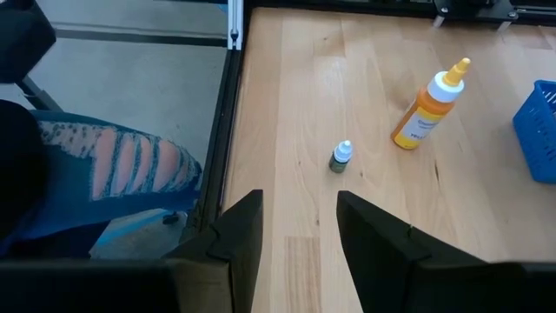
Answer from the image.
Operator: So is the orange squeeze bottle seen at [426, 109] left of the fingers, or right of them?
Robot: Right
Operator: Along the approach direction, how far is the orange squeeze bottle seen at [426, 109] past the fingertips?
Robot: Around 7.1 inches
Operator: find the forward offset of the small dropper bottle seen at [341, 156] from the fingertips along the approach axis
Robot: Around 6.9 inches
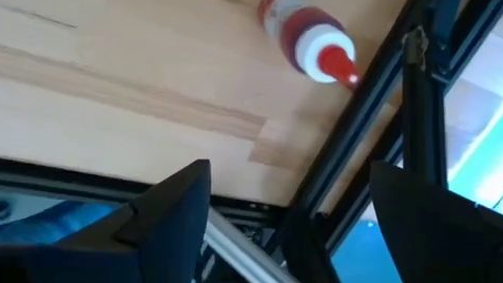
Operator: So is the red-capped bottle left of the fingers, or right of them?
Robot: Right
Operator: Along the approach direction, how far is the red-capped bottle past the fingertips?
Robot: Around 3.2 inches
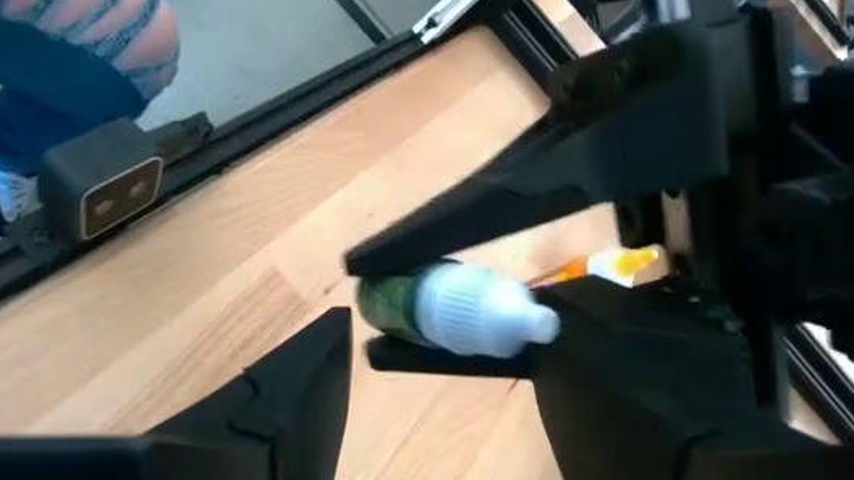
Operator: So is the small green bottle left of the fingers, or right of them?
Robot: Left
